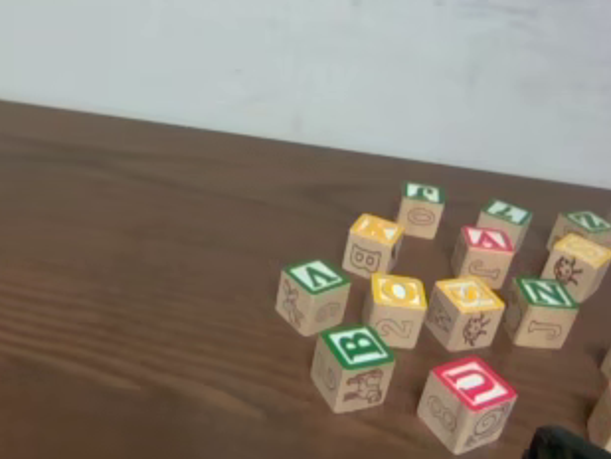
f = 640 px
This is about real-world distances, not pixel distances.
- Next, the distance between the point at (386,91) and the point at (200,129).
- 17.8 centimetres
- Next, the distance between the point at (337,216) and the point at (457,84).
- 18.2 centimetres
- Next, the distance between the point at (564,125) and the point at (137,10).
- 39.6 centimetres
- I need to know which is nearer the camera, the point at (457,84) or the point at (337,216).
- the point at (337,216)
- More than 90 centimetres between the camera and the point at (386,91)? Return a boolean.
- false
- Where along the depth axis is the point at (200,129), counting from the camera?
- 62.3 centimetres
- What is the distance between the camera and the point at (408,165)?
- 61.5 centimetres
